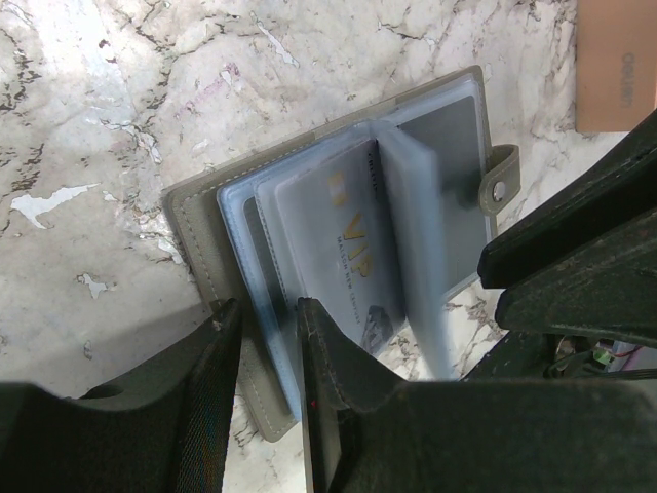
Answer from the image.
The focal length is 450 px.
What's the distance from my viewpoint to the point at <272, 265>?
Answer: Its depth is about 145 millimetres.
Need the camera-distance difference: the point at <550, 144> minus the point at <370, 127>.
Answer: Roughly 120 millimetres.
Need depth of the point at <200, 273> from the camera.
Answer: Maybe 139 millimetres.
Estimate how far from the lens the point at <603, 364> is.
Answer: That's 397 millimetres.
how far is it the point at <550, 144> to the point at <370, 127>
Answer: I'd say 173 millimetres.
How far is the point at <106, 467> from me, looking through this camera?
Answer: 44 millimetres from the camera.
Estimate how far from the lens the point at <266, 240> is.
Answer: I'd estimate 142 millimetres.
